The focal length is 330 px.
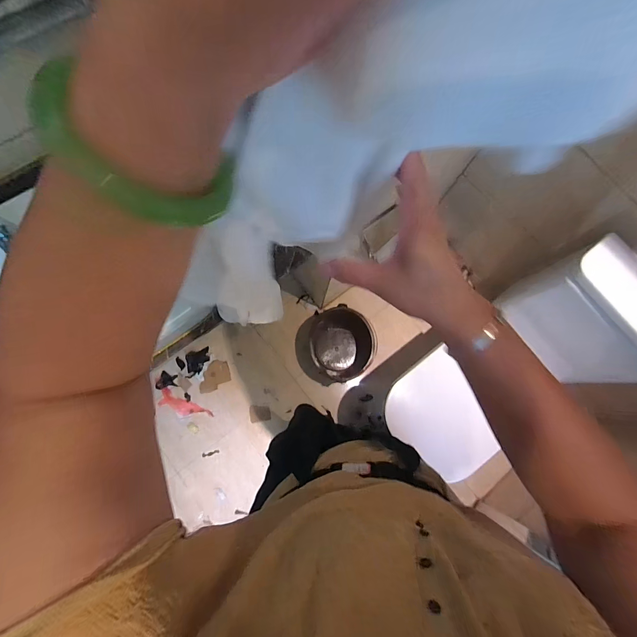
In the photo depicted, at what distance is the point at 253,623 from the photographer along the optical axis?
0.185 m

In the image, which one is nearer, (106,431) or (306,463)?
(106,431)

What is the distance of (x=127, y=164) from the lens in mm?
115

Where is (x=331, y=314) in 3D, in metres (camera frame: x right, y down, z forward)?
(0.057, -0.015, 1.437)

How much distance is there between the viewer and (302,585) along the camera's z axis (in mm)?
212

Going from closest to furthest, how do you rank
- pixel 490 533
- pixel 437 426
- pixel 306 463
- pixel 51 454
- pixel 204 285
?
pixel 51 454 → pixel 490 533 → pixel 306 463 → pixel 204 285 → pixel 437 426

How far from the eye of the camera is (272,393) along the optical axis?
4.589 ft

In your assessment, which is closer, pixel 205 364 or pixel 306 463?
pixel 306 463

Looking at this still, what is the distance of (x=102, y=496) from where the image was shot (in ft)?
0.572

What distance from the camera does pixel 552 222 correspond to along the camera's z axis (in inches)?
37.30

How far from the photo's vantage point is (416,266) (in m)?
0.274

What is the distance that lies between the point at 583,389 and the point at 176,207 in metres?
1.513

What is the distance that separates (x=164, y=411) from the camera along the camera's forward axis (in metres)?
1.322

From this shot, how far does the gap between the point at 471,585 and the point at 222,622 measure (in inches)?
6.58

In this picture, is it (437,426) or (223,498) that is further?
(223,498)

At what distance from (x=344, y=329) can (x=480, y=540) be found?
1.150 metres

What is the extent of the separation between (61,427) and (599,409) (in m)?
1.540

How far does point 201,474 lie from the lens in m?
1.281

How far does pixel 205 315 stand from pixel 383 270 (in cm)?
59.2

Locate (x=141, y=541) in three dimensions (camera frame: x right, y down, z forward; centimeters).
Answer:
(-9.2, 11.6, 16.9)

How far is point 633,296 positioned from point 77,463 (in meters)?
1.015

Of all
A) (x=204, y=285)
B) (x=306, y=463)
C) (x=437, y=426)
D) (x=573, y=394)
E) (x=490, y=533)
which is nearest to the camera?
(x=490, y=533)

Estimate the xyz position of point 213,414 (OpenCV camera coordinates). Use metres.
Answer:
(-0.436, 0.395, 1.351)
